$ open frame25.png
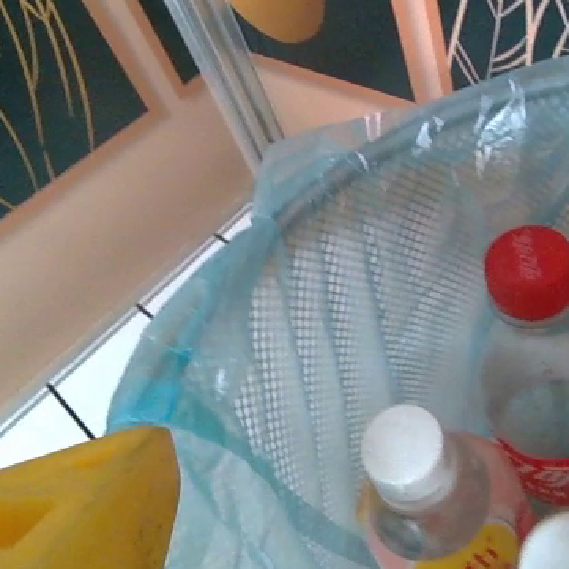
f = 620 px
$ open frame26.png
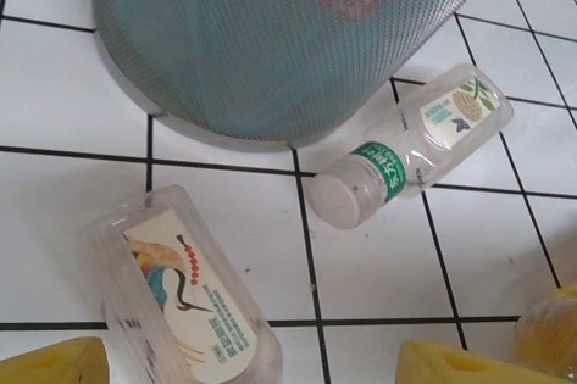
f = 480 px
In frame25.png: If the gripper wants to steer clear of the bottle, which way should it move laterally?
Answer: Left.
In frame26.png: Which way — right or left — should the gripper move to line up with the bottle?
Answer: Right.
